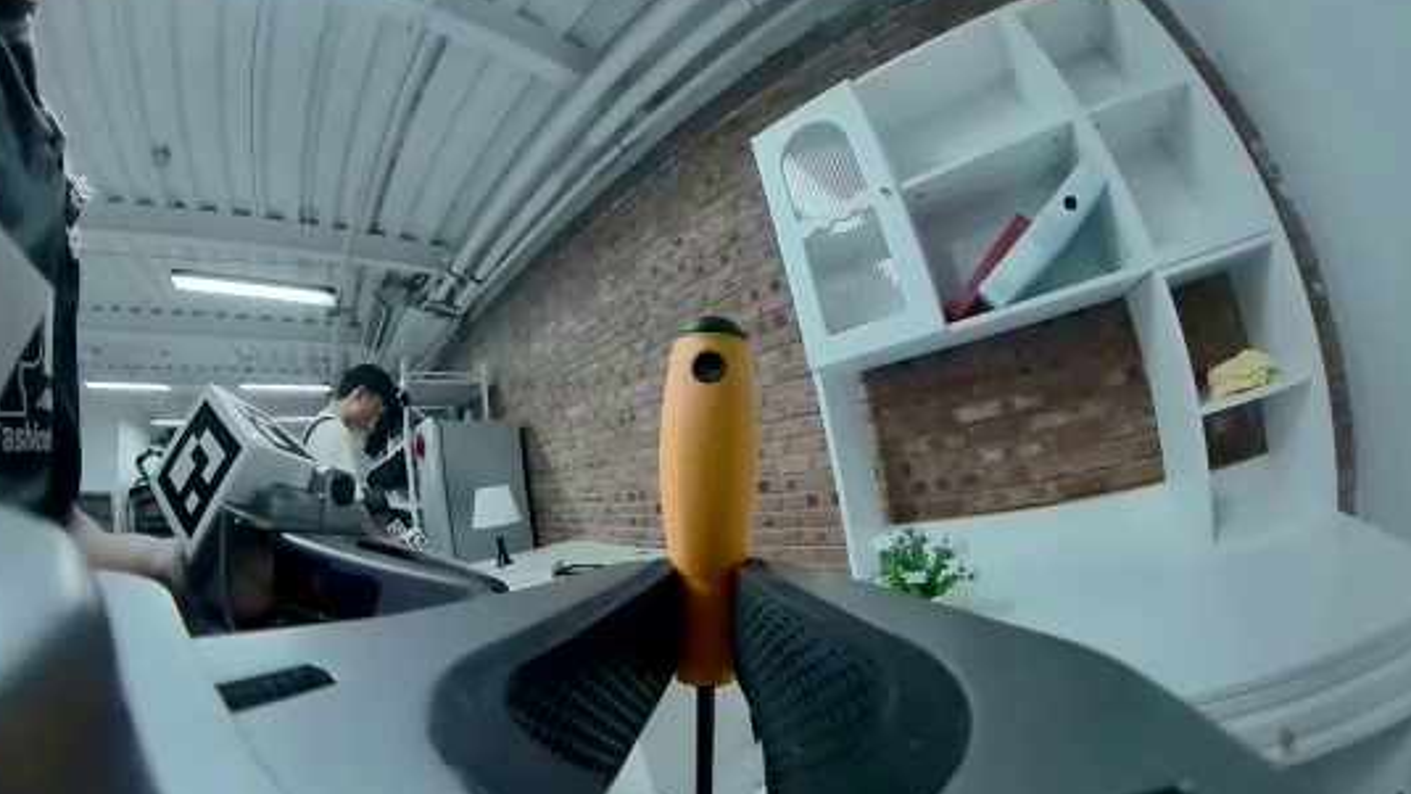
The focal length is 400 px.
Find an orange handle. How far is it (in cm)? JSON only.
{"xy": [710, 426], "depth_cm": 10.5}
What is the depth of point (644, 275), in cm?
174.3
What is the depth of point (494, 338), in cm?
285.2
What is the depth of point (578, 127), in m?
1.607
